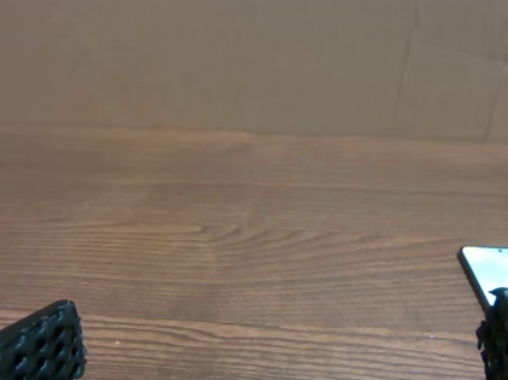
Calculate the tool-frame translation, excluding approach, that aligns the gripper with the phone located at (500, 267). Right 20.4 cm, then down 14.8 cm
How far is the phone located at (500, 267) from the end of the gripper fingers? Approximately 32.8 cm
